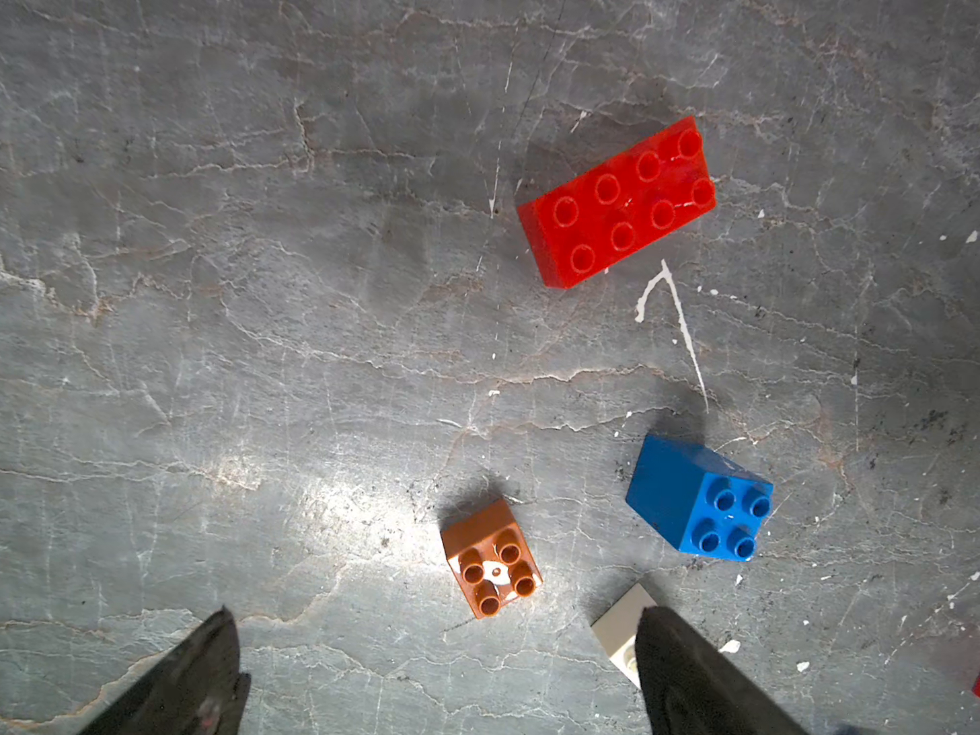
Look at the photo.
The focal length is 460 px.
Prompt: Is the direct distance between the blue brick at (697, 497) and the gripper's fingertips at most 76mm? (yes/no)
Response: no

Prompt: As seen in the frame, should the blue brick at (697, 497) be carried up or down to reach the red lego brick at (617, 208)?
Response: up

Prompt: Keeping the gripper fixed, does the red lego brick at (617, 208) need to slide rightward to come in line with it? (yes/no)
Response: no

